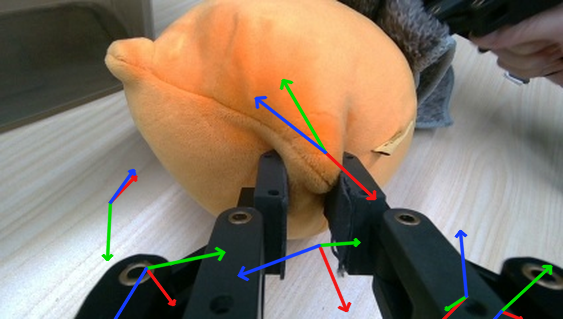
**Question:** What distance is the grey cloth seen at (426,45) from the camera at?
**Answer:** about 16.3 centimeters

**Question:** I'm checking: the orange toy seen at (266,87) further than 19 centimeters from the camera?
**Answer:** no

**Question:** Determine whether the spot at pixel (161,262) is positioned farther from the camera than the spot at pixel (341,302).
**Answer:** no

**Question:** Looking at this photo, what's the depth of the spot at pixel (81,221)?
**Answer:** about 15.3 centimeters

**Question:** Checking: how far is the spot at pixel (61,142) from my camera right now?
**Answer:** about 17.6 centimeters

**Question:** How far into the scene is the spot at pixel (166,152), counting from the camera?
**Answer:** about 12.0 centimeters

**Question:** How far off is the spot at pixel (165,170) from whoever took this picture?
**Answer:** about 17.9 centimeters

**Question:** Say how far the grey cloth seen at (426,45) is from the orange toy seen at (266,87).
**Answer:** about 10.7 centimeters

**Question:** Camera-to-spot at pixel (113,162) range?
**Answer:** about 17.5 centimeters

